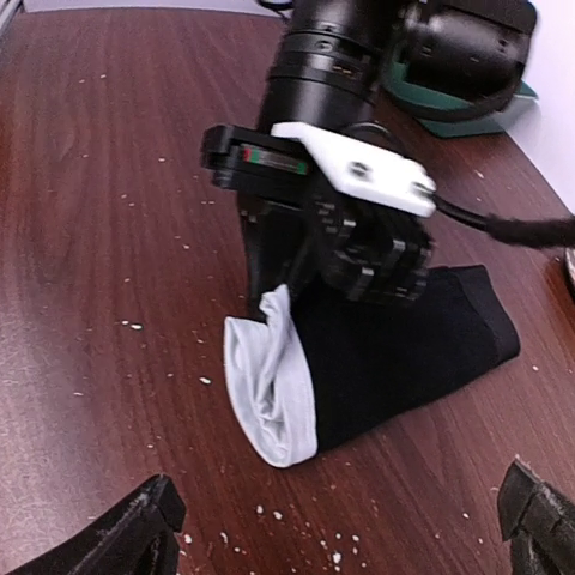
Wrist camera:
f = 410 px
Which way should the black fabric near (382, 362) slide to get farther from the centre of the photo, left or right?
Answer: right
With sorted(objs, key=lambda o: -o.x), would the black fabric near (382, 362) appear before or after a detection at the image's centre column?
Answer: before
